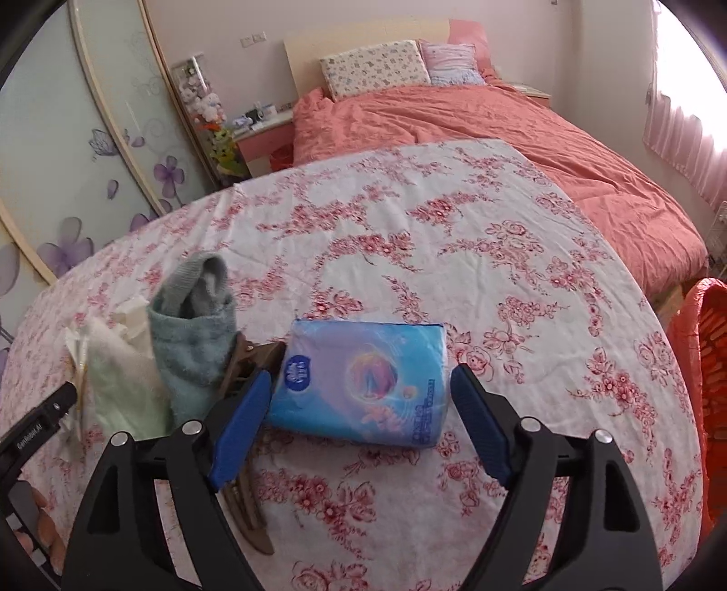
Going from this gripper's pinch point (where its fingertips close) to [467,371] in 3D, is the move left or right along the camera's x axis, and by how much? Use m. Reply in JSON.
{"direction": "right", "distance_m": 0.039}

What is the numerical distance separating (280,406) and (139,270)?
0.254 meters

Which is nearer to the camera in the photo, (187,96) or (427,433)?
(427,433)

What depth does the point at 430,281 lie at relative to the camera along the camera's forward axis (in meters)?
0.158

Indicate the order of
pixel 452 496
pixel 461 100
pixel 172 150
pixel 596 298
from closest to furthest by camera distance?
pixel 452 496 → pixel 596 298 → pixel 461 100 → pixel 172 150

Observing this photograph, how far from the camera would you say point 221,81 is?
52.99 inches

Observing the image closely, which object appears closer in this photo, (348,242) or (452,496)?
(452,496)

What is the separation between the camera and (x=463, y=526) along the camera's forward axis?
7.9cm

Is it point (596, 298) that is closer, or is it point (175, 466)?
point (175, 466)

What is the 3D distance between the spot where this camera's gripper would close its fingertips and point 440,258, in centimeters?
8.5

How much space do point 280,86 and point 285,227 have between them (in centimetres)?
199.1

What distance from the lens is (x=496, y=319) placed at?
13.5 cm

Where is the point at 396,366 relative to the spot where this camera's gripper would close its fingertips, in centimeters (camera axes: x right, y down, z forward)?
(1.2, -0.9, -2.0)

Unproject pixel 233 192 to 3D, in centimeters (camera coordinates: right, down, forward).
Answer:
(-14.4, -11.7, 27.4)

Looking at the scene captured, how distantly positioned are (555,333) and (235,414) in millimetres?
151

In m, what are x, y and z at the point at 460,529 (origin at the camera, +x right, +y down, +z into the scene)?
(0.039, 0.094, 0.079)

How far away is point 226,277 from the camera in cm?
11.7

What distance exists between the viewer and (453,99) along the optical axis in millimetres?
1192

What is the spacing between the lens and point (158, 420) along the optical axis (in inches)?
4.00

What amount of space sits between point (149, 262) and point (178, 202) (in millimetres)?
1616

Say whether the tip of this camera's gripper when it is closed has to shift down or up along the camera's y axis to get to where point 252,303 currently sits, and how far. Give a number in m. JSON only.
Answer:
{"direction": "up", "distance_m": 0.033}

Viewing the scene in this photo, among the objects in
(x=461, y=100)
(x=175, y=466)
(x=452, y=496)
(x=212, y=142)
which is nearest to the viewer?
(x=175, y=466)

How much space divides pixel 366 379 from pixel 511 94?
194.2 centimetres

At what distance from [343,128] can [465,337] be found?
3.860 feet

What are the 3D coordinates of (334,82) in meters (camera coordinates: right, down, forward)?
(-0.175, -1.314, 1.346)

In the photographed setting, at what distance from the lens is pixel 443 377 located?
104 millimetres

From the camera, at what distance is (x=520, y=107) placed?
107.6 centimetres
